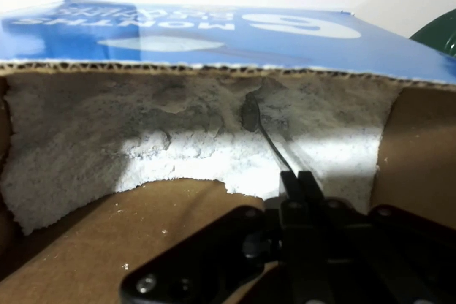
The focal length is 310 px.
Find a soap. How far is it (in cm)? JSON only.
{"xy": [193, 145], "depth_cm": 30.3}
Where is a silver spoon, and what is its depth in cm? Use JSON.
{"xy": [250, 114], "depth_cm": 28.2}
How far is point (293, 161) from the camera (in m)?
0.29
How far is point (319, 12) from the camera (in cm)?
30.2
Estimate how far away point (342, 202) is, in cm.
13.1
